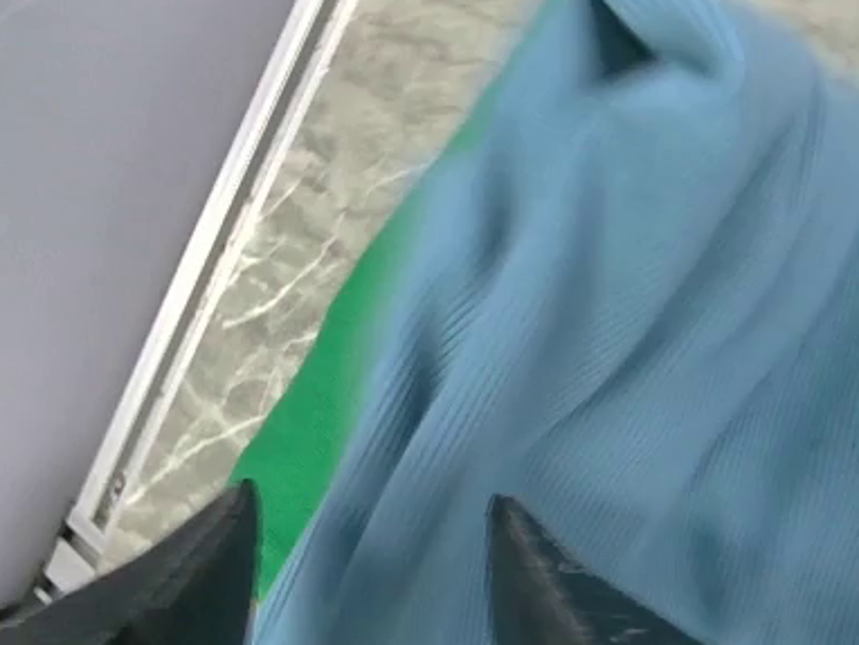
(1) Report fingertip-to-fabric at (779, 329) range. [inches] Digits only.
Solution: 4.2
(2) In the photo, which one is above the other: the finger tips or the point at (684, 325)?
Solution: the point at (684, 325)
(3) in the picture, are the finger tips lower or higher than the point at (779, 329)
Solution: lower
